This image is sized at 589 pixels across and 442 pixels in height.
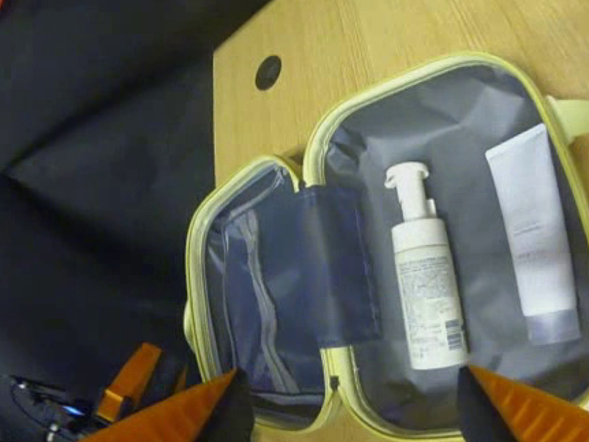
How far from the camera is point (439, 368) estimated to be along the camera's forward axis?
320mm

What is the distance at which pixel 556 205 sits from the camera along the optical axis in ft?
0.811

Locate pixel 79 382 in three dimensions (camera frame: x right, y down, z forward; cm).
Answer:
(-44.9, 38.2, 77.1)

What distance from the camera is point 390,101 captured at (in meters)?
0.342

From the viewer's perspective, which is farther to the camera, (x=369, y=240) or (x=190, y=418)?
(x=369, y=240)

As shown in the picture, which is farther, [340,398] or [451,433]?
[340,398]

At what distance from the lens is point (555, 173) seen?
0.244 m

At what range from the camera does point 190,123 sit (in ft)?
2.367

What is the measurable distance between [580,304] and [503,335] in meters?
0.071

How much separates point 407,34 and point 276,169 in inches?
8.03

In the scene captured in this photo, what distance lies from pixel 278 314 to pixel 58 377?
2.012ft

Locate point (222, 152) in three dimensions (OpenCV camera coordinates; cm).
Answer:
(-10.4, -10.8, 60.6)

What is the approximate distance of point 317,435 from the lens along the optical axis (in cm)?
43.9

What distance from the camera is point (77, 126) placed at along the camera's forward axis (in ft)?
2.080

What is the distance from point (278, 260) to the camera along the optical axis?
455mm

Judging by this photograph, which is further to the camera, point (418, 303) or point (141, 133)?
point (141, 133)

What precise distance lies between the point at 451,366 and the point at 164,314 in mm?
762
